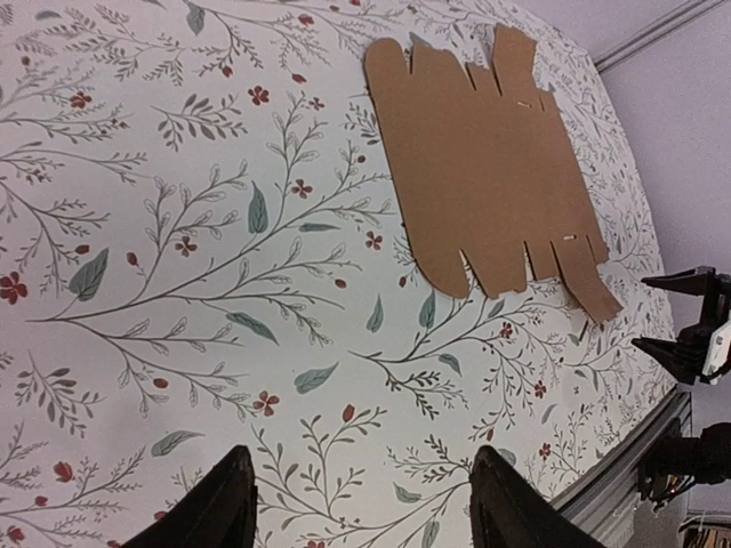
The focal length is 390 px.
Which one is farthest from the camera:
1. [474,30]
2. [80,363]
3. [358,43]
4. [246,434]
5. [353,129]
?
[474,30]

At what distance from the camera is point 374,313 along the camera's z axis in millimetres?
264

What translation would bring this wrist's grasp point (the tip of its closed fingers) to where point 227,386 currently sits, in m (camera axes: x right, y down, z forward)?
(-0.077, 0.015, 0.114)

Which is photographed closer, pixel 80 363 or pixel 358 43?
pixel 80 363

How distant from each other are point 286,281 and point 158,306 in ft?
0.262

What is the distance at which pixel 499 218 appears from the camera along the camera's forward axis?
0.350m

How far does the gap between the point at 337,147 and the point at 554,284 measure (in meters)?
0.263

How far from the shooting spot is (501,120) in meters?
0.397

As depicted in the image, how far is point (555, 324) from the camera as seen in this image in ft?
1.188

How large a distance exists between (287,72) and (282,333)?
0.647 ft

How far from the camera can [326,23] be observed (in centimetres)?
30.7

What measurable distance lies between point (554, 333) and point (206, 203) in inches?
13.25

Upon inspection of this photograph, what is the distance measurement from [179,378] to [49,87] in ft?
0.695

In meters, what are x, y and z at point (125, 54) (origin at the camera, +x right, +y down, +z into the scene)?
(-0.169, -0.152, 0.213)

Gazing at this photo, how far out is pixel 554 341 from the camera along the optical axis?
1.165 feet

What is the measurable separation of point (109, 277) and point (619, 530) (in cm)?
63.5

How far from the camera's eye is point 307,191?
10.24 inches

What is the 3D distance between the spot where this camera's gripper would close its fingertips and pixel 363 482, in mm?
165

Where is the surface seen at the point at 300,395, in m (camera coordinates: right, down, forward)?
(-0.037, 0.078, 0.227)

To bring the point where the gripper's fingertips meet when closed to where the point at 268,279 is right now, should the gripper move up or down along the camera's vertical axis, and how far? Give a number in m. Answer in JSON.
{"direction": "up", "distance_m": 0.045}

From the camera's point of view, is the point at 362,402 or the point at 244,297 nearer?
the point at 244,297

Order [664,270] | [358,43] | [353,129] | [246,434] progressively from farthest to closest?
[664,270]
[358,43]
[353,129]
[246,434]

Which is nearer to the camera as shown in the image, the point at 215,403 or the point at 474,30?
the point at 215,403

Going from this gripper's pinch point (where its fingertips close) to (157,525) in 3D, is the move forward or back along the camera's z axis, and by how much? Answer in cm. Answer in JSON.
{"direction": "back", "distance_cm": 3.8}

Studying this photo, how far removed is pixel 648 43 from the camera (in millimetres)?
585

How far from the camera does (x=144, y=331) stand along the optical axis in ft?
0.627

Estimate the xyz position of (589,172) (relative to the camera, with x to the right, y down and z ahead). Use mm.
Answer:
(328, -136, 485)
